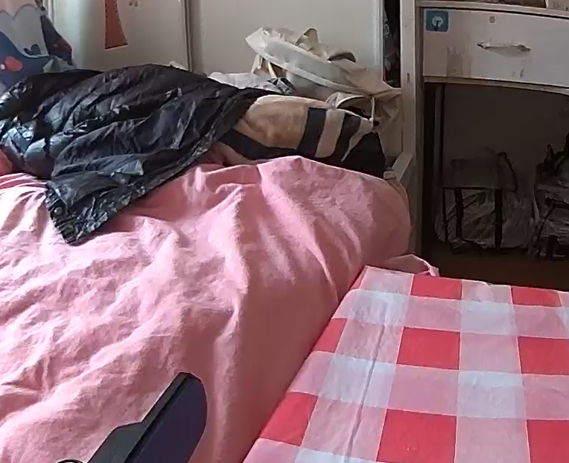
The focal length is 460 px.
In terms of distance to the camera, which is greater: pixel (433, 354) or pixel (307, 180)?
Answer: pixel (307, 180)
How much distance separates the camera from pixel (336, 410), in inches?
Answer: roughly 13.6 in
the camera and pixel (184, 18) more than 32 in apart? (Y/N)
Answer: Y
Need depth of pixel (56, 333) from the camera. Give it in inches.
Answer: roughly 14.7 in
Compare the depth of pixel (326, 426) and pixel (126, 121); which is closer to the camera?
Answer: pixel (326, 426)
